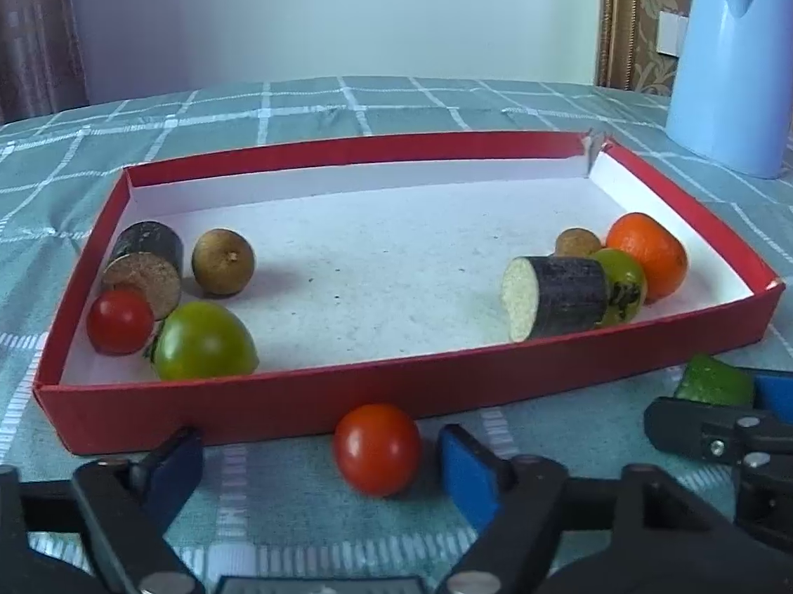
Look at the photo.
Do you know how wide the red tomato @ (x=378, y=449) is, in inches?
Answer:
1.0 inches
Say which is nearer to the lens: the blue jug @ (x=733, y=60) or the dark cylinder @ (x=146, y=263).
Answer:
The dark cylinder
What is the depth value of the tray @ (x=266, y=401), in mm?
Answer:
156 millimetres
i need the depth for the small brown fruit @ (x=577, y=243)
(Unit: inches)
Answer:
8.7 inches
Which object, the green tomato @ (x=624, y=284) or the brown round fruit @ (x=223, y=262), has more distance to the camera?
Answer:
The brown round fruit
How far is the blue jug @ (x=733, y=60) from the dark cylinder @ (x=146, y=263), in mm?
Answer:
551 millimetres
